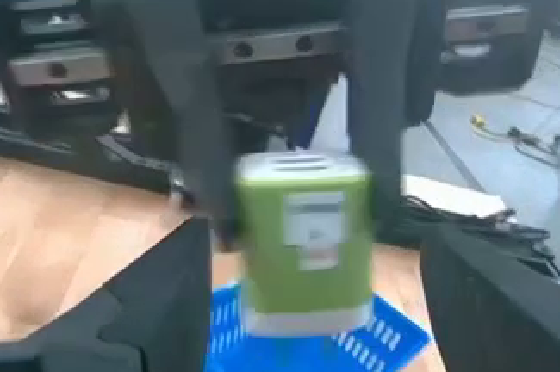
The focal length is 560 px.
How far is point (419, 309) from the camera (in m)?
0.517
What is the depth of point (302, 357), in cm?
41.9
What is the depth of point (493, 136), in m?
4.178
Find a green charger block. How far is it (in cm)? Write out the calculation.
Position in the image: (304, 190)
Endpoints: (302, 152), (310, 335)
Size in pixels = √((310 - 302)² + (335 - 152)²) = 183 px
Real size ≈ 4.3 cm
Depth = focal length · real size / size in pixels = 560 · 4.3 / 183 = 13.2 cm
